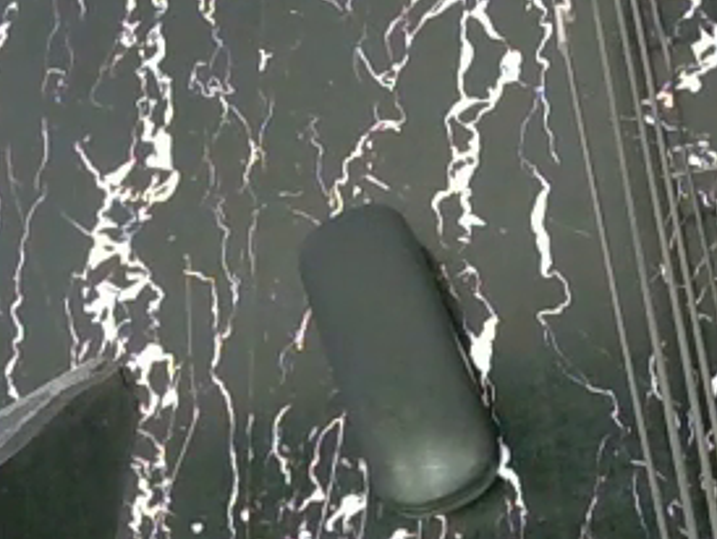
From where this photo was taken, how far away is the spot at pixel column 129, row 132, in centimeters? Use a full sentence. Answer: The z-distance from the camera to the spot at pixel column 129, row 132 is 65.1 centimeters.
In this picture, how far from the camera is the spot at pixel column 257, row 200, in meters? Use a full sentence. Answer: In camera coordinates, the spot at pixel column 257, row 200 has a depth of 0.590 meters.
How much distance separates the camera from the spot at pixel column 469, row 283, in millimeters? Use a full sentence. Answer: From where the picture was taken, the spot at pixel column 469, row 283 is about 516 millimeters away.
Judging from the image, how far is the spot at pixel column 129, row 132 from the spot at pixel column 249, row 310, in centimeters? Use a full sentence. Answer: The real-world distance between the spot at pixel column 129, row 132 and the spot at pixel column 249, row 310 is approximately 16.3 centimeters.
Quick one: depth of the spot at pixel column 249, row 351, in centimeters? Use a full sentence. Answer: Looking through the camera, the spot at pixel column 249, row 351 is about 55.1 centimeters away.
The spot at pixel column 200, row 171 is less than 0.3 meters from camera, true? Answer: No
